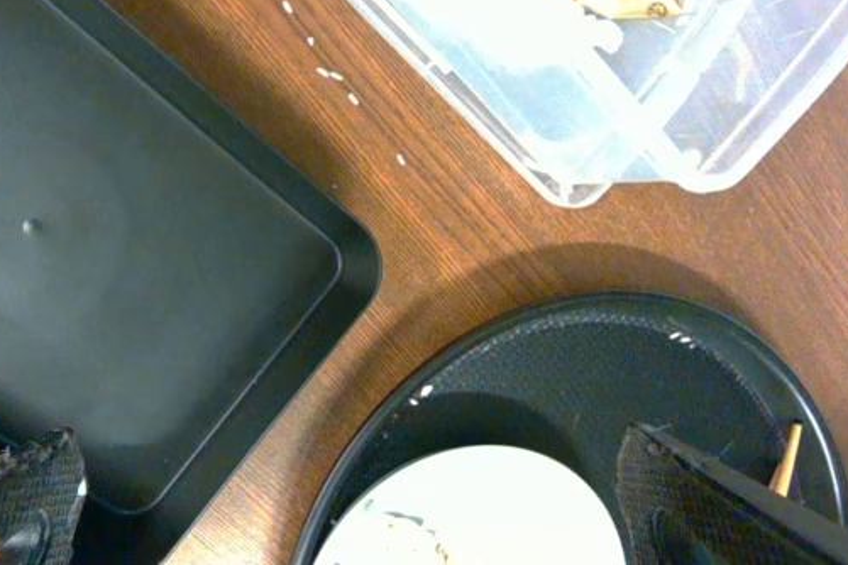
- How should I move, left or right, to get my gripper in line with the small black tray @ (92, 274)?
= left
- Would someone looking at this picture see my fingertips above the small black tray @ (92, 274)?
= no
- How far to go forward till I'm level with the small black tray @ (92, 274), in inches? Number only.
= 6.0
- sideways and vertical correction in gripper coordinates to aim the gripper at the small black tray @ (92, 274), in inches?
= left: 4.8 / down: 1.8
